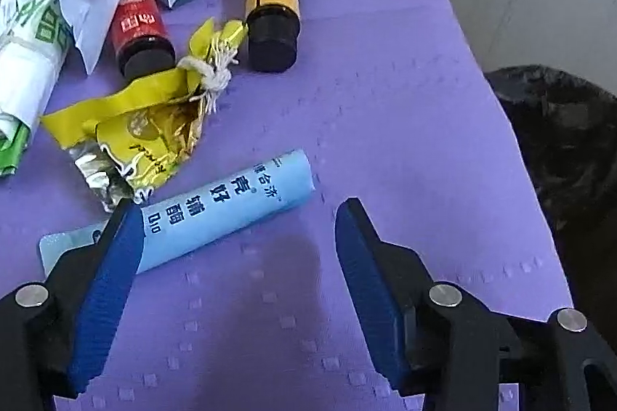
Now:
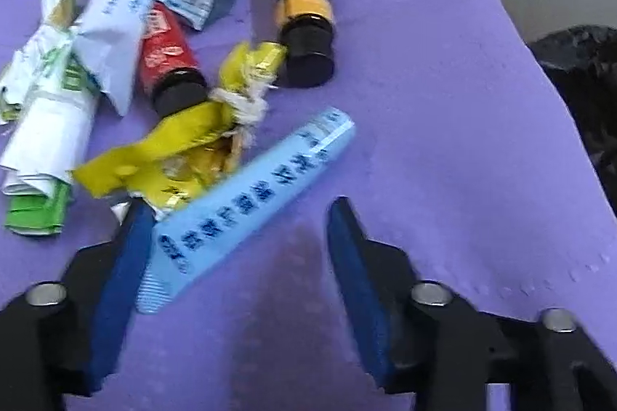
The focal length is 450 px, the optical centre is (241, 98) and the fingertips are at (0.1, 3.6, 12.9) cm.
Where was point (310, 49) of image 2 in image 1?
[275, 35]
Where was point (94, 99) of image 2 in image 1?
[63, 54]
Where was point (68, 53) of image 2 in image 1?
[45, 5]
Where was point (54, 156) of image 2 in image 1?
[20, 99]
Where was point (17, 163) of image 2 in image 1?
out of view
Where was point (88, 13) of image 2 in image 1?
out of view
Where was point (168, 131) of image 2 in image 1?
[135, 92]
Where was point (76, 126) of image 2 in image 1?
[43, 75]
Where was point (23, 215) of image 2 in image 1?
out of view
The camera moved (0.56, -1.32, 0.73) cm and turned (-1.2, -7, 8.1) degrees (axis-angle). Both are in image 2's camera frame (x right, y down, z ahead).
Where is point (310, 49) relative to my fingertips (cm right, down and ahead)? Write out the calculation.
In image 1: (275, 35)
Lens distortion: small
Corrected for the turn = (275, 35) rotated by (1.2, 7, -8.1) degrees = (321, 16)
Parallax in y = 16 - 49 = -33 px
Pixels from centre = 16 - 98 = -82 px
Depth = (focal length * move down - pixels from centre * move ahead) / parallax = (450 * (-1.32) - (-82) * 0.73) / (-33) = (-594 - (-59.86)) / (-33) = -534.14 / (-33) = 16.2 cm
Right of the camera = (x - centre x) * depth / focal length = (310 - 241) * 16.2 / 450 = 2.5 cm
Down from the camera = (y - centre y) * depth / focal length = (49 - 98) * 16.2 / 450 = -1.8 cm
From the fingertips = (right, down, depth) - fingertips = (2.5, -1.8, 16.2) - (0.1, 3.6, 12.9) = (2.4, -5.4, 3.3) cm
Between the fingers? no
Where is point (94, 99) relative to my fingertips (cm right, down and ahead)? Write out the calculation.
In image 1: (63, 54)
Lens distortion: small
Corrected for the turn = (63, 54) rotated by (1.2, 7, -8.1) degrees = (119, 67)
Parallax in y = 67 - 99 = -32 px
Pixels from centre = 67 - 98 = -31 px
Depth = (focal length * move down - pixels from centre * move ahead) / parallax = (450 * (-1.32) - (-31) * 0.73) / (-32) = (-594 - (-22.63)) / (-32) = -571.37 / (-32) = 17.9 cm
Right of the camera ≈ -6.0 cm
Down from the camera ≈ 0.0 cm
From the fingertips = (right, down, depth) - fingertips = (-6.0, 0.0, 17.9) - (0.1, 3.6, 12.9) = (-6.1, -3.6, 5.0) cm
Between the fingers? no
